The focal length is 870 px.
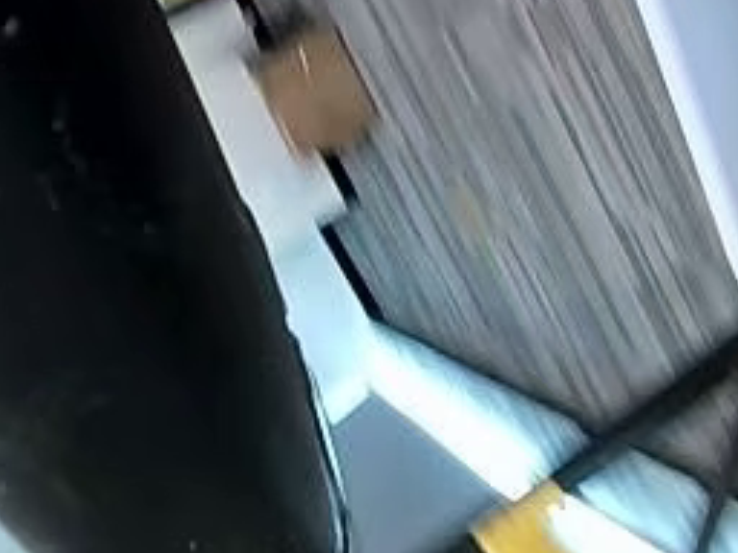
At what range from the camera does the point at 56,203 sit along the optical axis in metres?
0.061

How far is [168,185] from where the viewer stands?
68mm

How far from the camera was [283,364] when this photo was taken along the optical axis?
0.287 ft

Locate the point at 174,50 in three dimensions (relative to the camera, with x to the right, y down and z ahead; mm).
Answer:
(-17, -19, 72)

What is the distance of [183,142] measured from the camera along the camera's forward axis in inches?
2.73

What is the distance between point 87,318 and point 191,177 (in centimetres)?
1.4

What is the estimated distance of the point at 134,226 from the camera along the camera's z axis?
6.6 centimetres

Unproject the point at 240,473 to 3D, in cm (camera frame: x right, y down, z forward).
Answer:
(-1.3, 1.9, 8.7)

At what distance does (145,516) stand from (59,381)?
0.020m

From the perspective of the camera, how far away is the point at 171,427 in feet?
0.257

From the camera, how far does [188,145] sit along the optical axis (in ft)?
0.232

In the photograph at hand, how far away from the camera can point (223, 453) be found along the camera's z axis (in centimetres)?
8.4

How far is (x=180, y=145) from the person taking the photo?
0.226ft

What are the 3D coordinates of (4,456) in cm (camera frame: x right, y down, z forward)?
(-3.1, 1.5, 7.3)
